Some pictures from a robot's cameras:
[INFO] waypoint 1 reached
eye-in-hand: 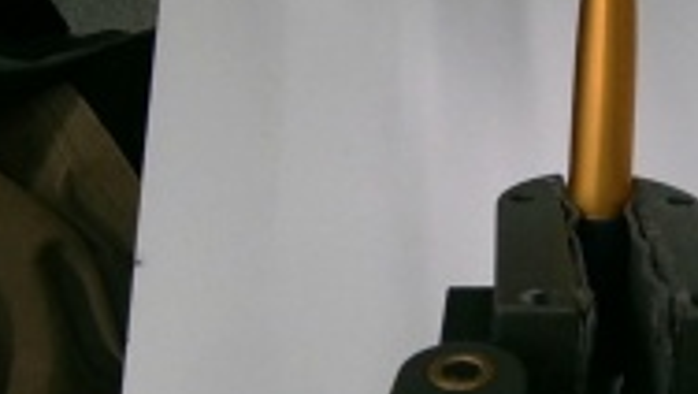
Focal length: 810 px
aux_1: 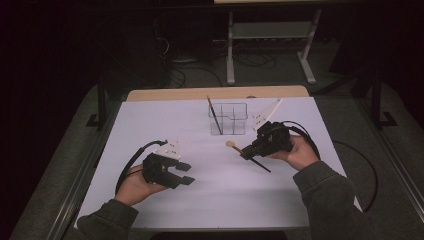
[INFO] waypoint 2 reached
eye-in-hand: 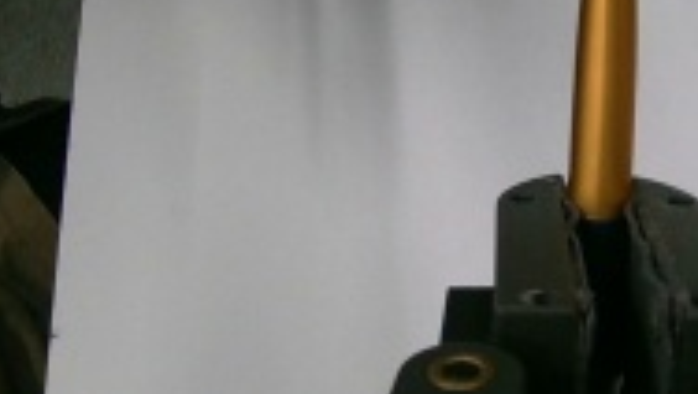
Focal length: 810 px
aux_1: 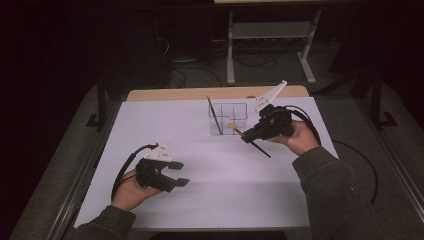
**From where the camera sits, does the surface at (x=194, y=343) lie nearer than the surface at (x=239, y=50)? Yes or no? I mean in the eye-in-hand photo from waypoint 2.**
yes

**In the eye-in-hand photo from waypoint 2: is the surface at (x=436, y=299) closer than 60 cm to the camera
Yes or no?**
yes

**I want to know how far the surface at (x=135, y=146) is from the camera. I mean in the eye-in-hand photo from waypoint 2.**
From where the picture was taken, the surface at (x=135, y=146) is about 34.0 cm away.

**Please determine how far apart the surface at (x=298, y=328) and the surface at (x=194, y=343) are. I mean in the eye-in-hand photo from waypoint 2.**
The distance separating the surface at (x=298, y=328) and the surface at (x=194, y=343) is roughly 3.7 cm.

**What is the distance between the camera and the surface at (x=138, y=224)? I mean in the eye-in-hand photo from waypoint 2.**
The surface at (x=138, y=224) has a depth from the camera of 32.2 cm.

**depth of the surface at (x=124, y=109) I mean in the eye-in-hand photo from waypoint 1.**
The camera's distance to the surface at (x=124, y=109) comes out to 44.4 cm.

